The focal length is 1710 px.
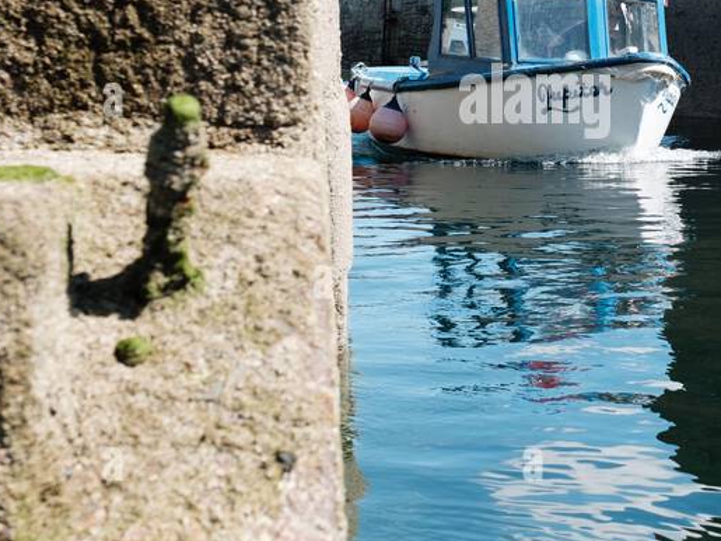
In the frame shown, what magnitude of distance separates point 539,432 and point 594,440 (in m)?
0.24

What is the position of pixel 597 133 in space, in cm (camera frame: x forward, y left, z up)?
(1808, -251, 145)

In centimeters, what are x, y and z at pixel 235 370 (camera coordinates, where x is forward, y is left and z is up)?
(228, 16, -13)

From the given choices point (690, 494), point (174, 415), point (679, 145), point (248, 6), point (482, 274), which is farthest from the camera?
point (679, 145)

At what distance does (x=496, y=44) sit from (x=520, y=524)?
47.8ft

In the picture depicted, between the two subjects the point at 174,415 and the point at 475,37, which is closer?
the point at 174,415

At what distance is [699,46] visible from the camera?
884 inches

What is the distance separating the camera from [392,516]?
521cm

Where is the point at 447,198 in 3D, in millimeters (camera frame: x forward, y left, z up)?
(15169, -767, 637)

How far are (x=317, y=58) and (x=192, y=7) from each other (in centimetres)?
70

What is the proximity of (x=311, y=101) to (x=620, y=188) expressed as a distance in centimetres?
1291

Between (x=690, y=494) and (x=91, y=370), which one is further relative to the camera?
(x=690, y=494)

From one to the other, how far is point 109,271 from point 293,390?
320mm

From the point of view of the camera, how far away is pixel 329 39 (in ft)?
13.8

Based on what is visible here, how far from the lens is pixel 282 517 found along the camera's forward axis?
210 centimetres

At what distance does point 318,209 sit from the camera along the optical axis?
254cm

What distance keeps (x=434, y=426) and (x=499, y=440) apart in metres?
0.35

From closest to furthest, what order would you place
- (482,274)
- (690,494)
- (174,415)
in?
1. (174,415)
2. (690,494)
3. (482,274)

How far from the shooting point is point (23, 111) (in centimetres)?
272

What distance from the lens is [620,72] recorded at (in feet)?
58.6

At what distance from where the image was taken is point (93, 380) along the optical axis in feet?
7.27

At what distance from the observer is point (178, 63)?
2.70 metres

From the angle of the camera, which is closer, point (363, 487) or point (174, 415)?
point (174, 415)
